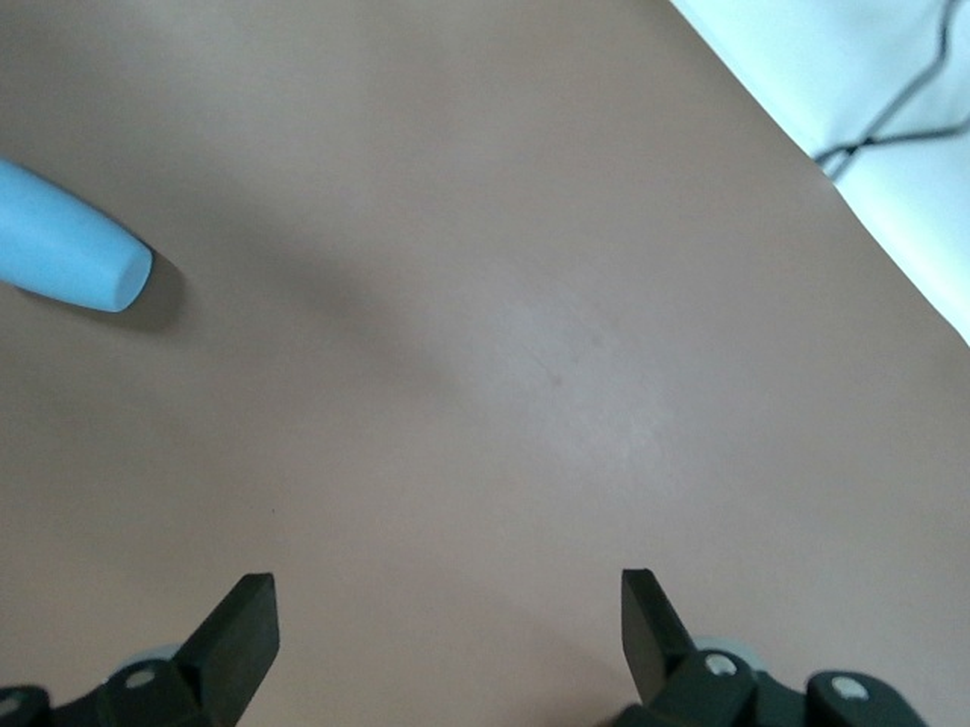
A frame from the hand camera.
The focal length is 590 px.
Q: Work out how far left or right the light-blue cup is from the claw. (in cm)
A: left by 27.2 cm
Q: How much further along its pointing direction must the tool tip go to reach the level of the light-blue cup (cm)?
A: 24.4 cm
